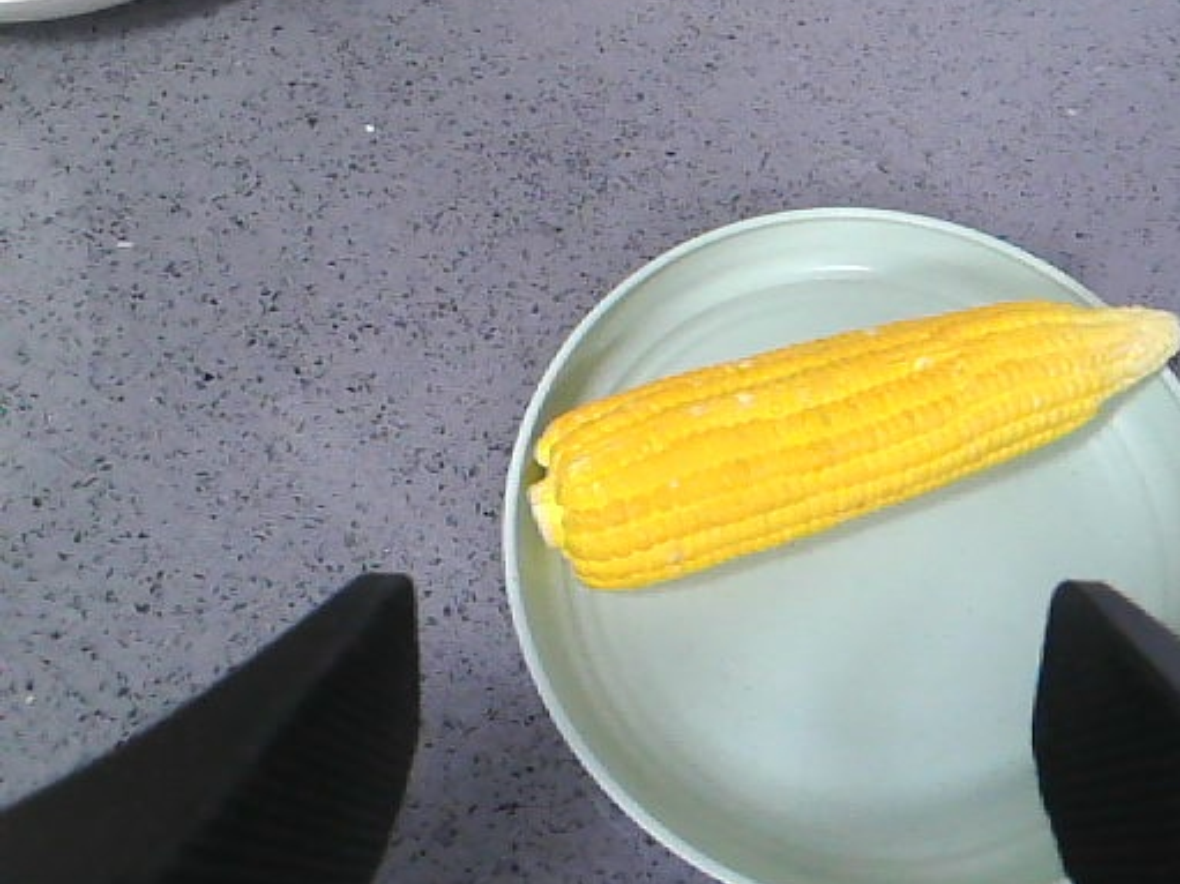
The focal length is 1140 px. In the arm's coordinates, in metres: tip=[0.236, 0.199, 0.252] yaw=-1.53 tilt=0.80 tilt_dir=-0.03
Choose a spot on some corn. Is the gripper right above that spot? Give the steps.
Corn: at (700, 469)
Going straight down, the gripper lands at: (671, 787)
Offset right in the picture ≈ 0.004 m
Offset up in the picture ≈ 0.069 m
Picture right, in the arm's axes = (cos(yaw), sin(yaw)) = (cos(-1.53), sin(-1.53)) = (0.041, -0.999)
Picture up, in the arm's axes = (-sin(yaw), cos(yaw)) = (0.999, 0.041)
Move = offset right × picture right + offset up × picture up = 0.004 × (0.041, -0.999) + 0.069 × (0.999, 0.041) = (0.069, -0.001) m
Goal = tip + move = (0.236, 0.199) + (0.069, -0.001) = (0.305, 0.198) m
Length of the move = √(0.069² + (-0.001)²) = 0.069 m
Lined up (within 0.02 m)? 0.069 ≥ 0.02, so no
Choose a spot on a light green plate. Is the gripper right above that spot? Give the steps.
Light green plate: at (802, 712)
Going straight down, the gripper lands at: (671, 787)
Offset right in the picture ≈ 0.033 m
Offset up in the picture ≈ 0.019 m
Picture right, in the arm's axes = (cos(yaw), sin(yaw)) = (cos(-1.53), sin(-1.53)) = (0.041, -0.999)
Picture up, in the arm's axes = (-sin(yaw), cos(yaw)) = (0.999, 0.041)
Move = offset right × picture right + offset up × picture up = 0.033 × (0.041, -0.999) + 0.019 × (0.999, 0.041) = (0.020, -0.032) m
Goal = tip + move = (0.236, 0.199) + (0.020, -0.032) = (0.256, 0.167) m
Length of the move = √(0.020² + (-0.032)²) = 0.038 m
Lined up (within 0.02 m)? 0.038 ≥ 0.02, so no
